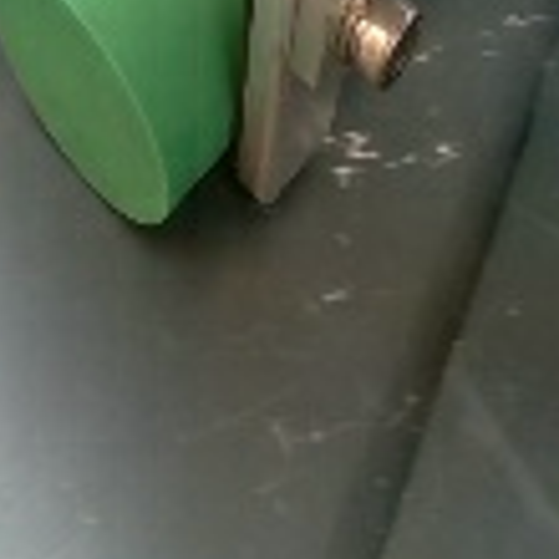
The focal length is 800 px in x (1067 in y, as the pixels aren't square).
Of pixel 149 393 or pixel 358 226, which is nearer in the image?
pixel 149 393

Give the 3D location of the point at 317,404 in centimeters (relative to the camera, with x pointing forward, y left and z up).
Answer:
(13.0, -0.6, -1.5)

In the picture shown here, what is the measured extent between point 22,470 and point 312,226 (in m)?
0.059

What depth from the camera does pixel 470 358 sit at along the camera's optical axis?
4.84 inches

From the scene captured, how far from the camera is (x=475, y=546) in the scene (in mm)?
106

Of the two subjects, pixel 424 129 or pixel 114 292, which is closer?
pixel 114 292

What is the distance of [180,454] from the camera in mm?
122

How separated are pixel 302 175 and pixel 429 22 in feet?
0.140

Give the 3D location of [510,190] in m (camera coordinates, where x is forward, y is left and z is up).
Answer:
(0.141, -0.038, 0.011)

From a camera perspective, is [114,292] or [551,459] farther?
[114,292]

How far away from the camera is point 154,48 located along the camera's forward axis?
0.115 metres

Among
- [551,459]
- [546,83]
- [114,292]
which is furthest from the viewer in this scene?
[546,83]

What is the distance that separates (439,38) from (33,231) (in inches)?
3.48

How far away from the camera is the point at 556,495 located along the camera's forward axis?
0.344 feet

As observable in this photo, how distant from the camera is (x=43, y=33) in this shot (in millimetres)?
119

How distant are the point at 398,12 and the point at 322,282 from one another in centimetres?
4.2

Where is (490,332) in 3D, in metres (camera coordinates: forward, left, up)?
(0.124, -0.030, -0.006)

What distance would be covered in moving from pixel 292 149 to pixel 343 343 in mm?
26

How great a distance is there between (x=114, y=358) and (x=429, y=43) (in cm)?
8.3

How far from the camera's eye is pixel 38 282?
12.8 centimetres

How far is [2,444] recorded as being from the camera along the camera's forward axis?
0.383ft

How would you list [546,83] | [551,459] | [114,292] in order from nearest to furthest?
1. [551,459]
2. [114,292]
3. [546,83]

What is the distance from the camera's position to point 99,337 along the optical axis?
0.127 metres
